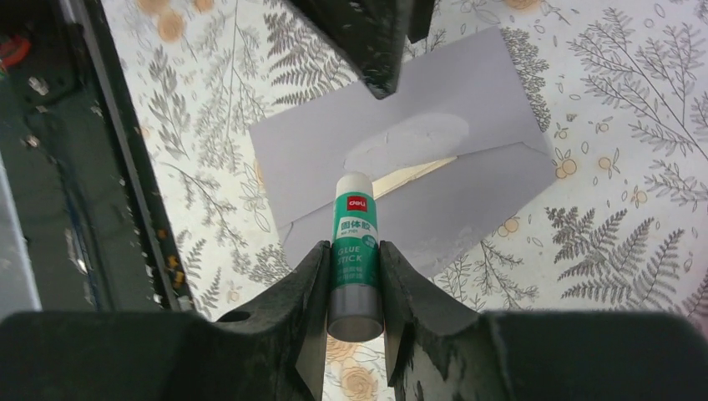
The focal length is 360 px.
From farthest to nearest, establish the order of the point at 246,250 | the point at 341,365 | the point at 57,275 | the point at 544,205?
the point at 57,275 → the point at 246,250 → the point at 341,365 → the point at 544,205

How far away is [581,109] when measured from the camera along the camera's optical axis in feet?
0.873

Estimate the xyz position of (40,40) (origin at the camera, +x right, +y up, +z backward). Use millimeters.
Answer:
(-314, 162, -354)

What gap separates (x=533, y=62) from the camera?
27.5cm

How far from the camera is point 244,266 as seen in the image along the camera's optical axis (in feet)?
1.011

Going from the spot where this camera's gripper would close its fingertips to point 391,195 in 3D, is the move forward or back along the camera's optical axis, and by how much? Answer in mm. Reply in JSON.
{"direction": "forward", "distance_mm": 139}

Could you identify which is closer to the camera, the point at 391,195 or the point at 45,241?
the point at 391,195

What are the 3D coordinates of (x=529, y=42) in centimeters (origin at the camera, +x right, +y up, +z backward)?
(13.3, 12.5, -27.6)

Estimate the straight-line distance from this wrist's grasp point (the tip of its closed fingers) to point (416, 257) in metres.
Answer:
0.139

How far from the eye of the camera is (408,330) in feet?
0.216

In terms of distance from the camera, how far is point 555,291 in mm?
262

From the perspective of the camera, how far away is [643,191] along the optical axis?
0.837 feet

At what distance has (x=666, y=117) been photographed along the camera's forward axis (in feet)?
0.838

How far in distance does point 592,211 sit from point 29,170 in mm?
504

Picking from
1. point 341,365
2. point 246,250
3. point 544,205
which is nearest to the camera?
point 544,205

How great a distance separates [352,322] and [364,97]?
0.722ft

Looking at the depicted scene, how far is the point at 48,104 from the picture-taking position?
352mm

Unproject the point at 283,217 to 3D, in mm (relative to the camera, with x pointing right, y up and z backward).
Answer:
(-62, -11, -303)

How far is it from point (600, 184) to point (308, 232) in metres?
0.224

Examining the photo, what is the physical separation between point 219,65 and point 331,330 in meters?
0.289

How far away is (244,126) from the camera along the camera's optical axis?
0.316 meters

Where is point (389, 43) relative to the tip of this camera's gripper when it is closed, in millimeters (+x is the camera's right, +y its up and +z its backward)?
(16, 94, -18)

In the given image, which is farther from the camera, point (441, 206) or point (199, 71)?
point (199, 71)

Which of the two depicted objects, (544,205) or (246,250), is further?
(246,250)

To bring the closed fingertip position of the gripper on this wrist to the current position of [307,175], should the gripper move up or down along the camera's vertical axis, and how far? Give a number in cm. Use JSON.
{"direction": "up", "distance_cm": 4.2}

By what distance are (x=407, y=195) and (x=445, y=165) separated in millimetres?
38

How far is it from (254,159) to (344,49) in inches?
6.48
